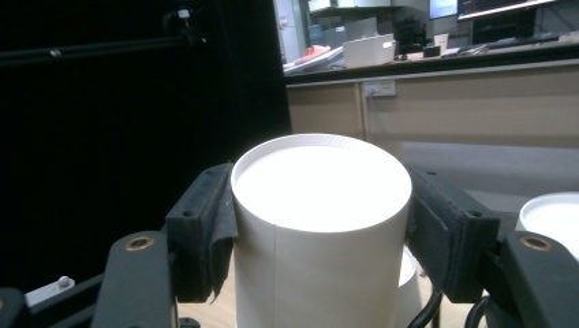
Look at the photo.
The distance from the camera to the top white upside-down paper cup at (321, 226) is 7.2 cm.
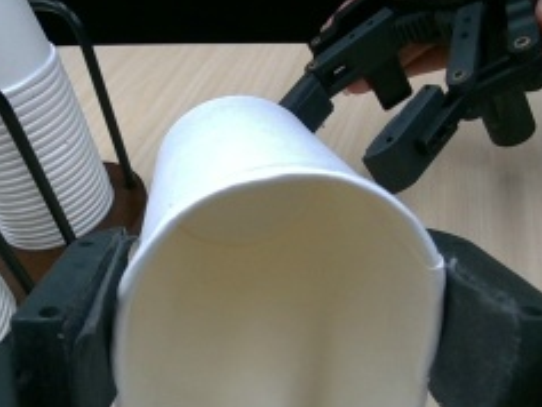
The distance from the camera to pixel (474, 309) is 7.3 cm.
